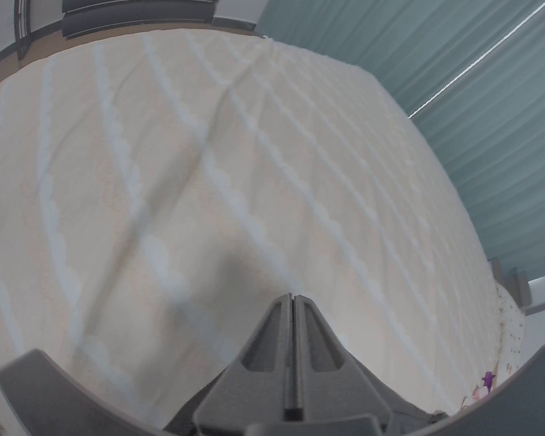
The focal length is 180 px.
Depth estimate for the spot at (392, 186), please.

30.1 cm

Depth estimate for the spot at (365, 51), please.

87.7 cm

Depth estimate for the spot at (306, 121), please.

25.9 cm

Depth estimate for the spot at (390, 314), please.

19.1 cm

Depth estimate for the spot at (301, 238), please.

17.8 cm

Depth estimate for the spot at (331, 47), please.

101.9 cm

